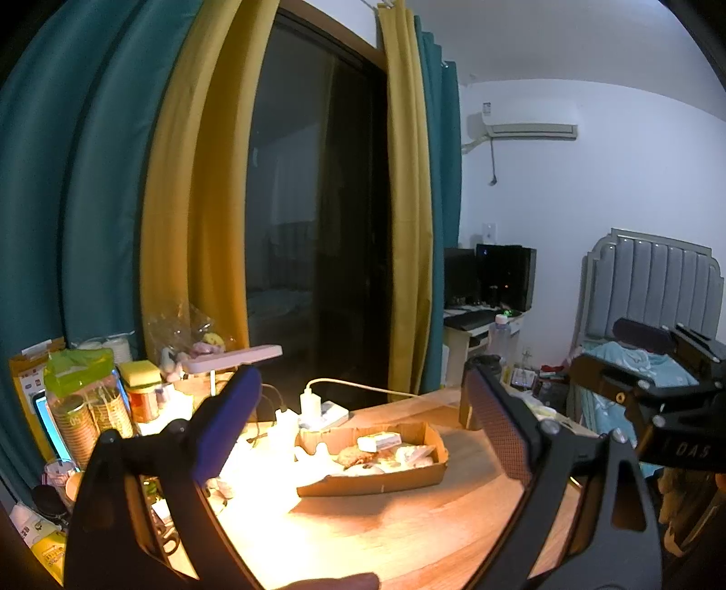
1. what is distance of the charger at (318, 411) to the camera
57.7cm
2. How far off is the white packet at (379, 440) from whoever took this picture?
43.4cm
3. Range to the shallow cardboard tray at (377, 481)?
37.3cm
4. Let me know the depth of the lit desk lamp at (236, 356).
33.3cm
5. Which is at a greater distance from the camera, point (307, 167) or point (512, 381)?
point (512, 381)
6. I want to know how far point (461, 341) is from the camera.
133.9cm
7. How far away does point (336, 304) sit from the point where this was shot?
120.2cm
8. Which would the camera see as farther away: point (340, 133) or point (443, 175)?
point (443, 175)
